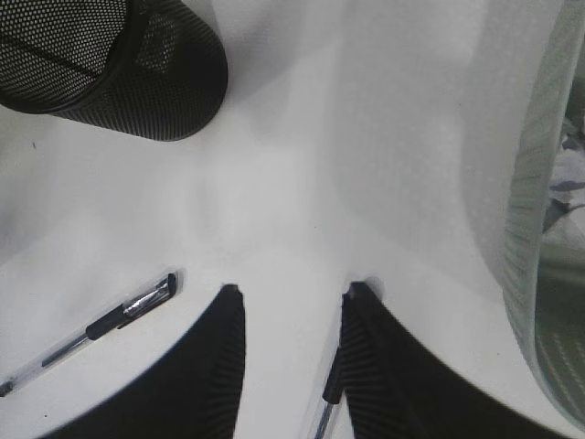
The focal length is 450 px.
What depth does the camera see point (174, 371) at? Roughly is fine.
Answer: Estimated at 8 cm.
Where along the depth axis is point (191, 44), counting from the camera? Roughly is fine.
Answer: It's roughly 23 cm from the lens.
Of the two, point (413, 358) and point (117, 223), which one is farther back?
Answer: Point (117, 223) is more distant.
